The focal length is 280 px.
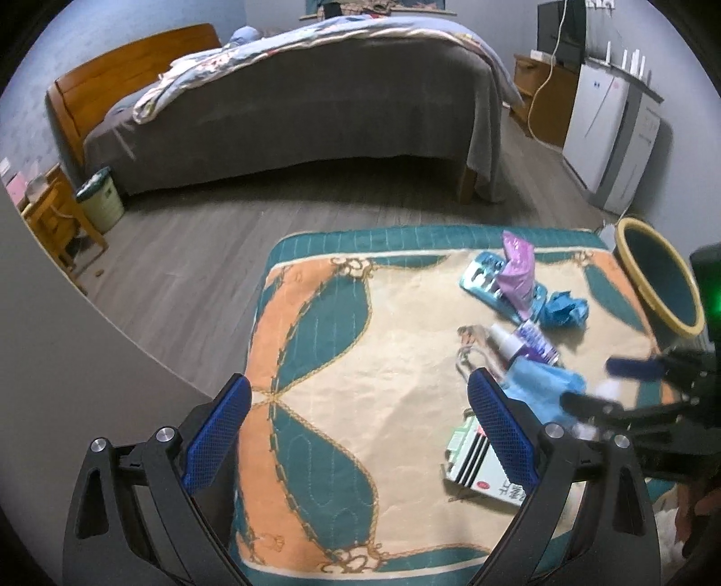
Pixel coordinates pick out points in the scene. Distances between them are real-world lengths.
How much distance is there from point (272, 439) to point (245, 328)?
1.297 ft

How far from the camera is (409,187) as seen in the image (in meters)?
0.831

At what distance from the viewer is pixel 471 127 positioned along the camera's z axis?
563 mm

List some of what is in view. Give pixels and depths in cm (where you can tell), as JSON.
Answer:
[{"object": "bed", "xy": [293, 113], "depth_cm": 64.1}, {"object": "wooden cabinet", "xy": [545, 95], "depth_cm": 92.3}, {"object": "small green bin", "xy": [102, 199]}, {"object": "white appliance", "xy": [613, 131]}, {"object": "patterned rug", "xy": [316, 343], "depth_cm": 26.7}, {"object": "wooden stool", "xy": [59, 226]}]

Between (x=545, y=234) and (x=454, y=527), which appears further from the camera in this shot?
(x=545, y=234)

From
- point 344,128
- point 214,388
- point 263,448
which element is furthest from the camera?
point 344,128

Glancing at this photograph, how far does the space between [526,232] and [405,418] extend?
293 mm

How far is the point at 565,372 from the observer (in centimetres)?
17.7

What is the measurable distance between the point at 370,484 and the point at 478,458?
88 millimetres

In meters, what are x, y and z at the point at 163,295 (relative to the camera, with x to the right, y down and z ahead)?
(-0.557, -0.008, 0.638)

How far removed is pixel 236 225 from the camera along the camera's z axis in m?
0.776

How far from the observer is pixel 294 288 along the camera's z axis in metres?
0.303

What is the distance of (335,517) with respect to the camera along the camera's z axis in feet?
0.556

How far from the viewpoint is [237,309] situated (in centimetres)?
59.1

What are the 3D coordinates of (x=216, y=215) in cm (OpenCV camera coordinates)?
(-49.2, -27.9, 82.3)

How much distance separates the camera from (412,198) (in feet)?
2.599

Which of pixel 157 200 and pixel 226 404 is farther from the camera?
pixel 157 200

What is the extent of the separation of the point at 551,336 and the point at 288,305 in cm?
29.3
